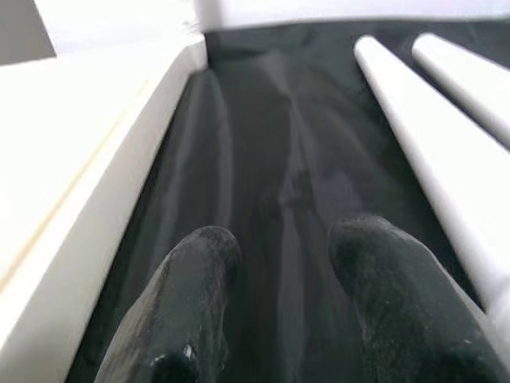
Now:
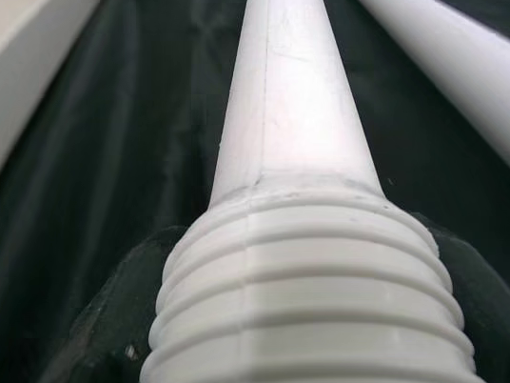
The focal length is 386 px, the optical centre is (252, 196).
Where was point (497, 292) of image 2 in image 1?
on the gripper
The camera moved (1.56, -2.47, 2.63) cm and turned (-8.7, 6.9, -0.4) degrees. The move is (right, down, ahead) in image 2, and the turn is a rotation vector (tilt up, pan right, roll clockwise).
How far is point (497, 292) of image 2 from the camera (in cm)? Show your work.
Match in image 1: it moves with the camera, so can't triangulate
Depth by eye ≈ 6.5 cm
